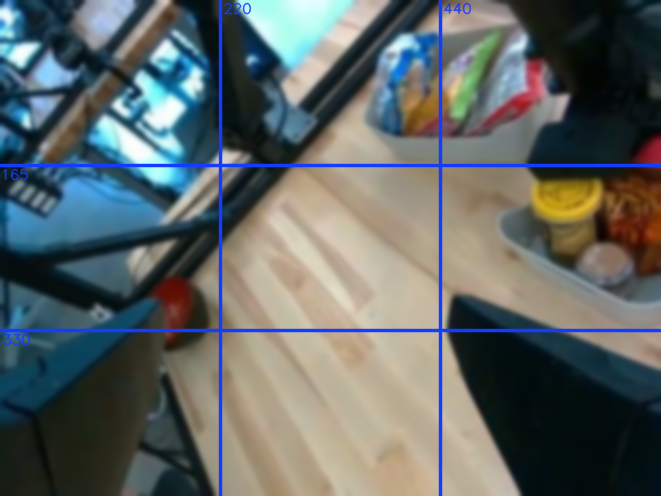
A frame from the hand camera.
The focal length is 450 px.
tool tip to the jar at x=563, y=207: 32 cm
